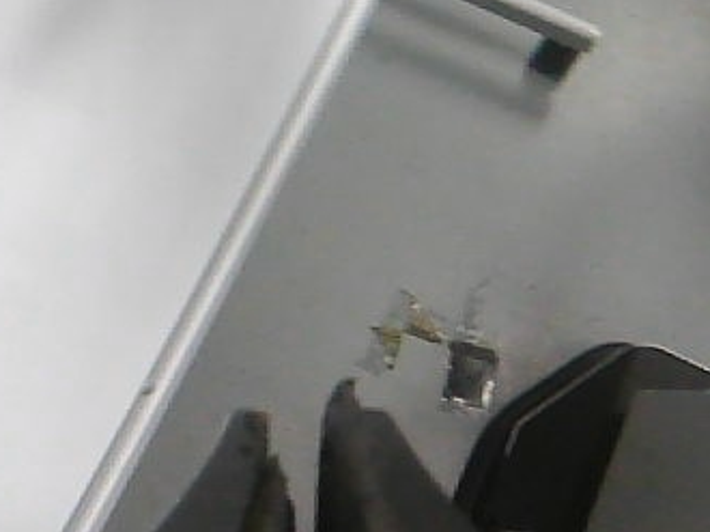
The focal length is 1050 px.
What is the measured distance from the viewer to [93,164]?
37.0 centimetres

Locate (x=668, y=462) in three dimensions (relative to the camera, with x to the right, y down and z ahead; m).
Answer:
(0.237, 0.148, 0.817)

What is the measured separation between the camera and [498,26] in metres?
1.249

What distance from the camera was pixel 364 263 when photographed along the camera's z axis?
3.776 ft

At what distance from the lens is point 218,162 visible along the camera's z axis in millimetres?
422

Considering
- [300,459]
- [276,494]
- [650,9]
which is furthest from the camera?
[650,9]

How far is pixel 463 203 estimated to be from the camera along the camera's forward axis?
46.45 inches

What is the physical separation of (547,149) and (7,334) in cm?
92.7

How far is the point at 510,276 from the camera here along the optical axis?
1.156 metres

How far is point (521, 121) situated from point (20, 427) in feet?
3.038

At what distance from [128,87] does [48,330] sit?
9.1 centimetres

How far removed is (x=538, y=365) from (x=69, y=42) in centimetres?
84.5

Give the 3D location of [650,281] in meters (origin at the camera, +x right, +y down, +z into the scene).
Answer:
(0.321, 0.016, 1.164)

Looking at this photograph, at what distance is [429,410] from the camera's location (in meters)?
1.103

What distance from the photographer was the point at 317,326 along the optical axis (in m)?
1.125

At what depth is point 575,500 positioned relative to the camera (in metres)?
0.942

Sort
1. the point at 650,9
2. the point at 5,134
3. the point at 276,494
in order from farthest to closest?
1. the point at 650,9
2. the point at 5,134
3. the point at 276,494

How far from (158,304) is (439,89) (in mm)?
856

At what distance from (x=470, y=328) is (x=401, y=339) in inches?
2.95

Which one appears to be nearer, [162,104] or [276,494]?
[276,494]

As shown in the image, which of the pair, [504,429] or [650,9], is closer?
[504,429]

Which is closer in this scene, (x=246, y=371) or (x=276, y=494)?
(x=276, y=494)

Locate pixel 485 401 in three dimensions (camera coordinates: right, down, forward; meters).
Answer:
(0.135, 0.141, 1.108)
